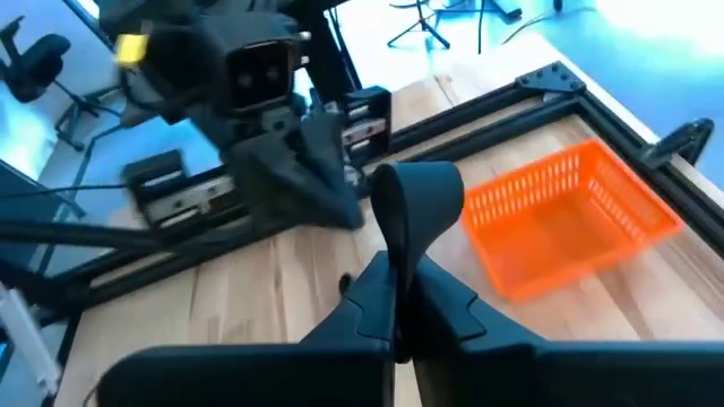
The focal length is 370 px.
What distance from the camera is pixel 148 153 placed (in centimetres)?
232.9

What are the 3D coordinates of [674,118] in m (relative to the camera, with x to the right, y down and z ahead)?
(1.123, -0.316, 1.341)

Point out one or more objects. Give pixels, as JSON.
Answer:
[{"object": "black rubber band", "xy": [417, 202]}]

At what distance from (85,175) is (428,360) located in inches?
119.56

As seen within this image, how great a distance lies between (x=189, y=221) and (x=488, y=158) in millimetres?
345

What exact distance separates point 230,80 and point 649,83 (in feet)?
5.883

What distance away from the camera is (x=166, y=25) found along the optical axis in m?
0.227

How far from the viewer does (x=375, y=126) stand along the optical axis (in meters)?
0.275

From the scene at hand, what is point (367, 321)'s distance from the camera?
63 millimetres

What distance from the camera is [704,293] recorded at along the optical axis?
0.979 ft

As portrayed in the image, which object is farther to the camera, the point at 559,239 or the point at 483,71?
the point at 483,71

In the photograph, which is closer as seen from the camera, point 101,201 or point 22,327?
point 22,327

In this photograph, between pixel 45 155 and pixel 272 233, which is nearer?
pixel 272 233

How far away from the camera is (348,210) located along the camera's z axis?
0.632 feet

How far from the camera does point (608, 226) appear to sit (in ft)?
1.150

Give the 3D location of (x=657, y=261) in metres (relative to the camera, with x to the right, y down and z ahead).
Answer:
(0.255, 0.051, 0.322)

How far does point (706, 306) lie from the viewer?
0.293 meters

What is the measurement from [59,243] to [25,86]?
2842 mm
